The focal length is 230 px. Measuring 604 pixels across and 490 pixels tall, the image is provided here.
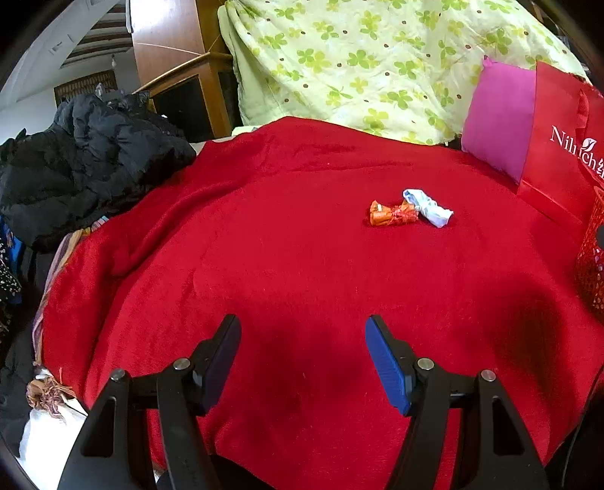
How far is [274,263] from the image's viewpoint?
295mm

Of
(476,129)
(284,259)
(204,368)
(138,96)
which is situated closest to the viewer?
(204,368)

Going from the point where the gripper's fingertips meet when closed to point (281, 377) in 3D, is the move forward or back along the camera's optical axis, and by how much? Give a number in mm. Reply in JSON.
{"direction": "forward", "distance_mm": 59}

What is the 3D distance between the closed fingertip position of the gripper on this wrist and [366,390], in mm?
102

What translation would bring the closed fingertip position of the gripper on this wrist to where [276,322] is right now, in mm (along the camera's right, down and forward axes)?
(-25, 32, 100)

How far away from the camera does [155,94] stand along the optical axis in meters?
0.676

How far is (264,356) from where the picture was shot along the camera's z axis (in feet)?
0.673

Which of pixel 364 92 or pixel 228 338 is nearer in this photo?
pixel 228 338

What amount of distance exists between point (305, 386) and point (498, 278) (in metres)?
0.256

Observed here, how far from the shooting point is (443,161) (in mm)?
489

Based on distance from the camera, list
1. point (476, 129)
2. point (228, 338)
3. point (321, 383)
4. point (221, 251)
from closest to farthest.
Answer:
1. point (228, 338)
2. point (321, 383)
3. point (221, 251)
4. point (476, 129)

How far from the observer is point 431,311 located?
20.3 cm

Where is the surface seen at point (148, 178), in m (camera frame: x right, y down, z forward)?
(-0.353, -0.184, 0.427)

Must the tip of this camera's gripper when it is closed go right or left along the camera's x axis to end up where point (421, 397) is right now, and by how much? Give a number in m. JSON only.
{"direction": "right", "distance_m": 0.041}

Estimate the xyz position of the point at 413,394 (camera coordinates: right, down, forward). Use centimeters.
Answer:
(3.9, 4.8, 6.3)

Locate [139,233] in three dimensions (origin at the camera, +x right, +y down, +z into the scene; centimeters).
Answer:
(-31.6, -4.8, 37.1)

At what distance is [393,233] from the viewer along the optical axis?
0.302m

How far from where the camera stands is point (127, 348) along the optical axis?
21.9 cm

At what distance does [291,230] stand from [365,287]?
0.149 meters

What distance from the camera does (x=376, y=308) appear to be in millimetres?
222

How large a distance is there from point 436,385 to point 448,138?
3.142ft

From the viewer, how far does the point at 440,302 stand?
0.682 ft

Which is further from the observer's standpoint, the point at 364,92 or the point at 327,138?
the point at 364,92

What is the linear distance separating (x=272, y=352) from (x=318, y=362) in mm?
45

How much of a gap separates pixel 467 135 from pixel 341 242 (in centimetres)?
63.8

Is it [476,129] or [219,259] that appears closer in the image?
[219,259]
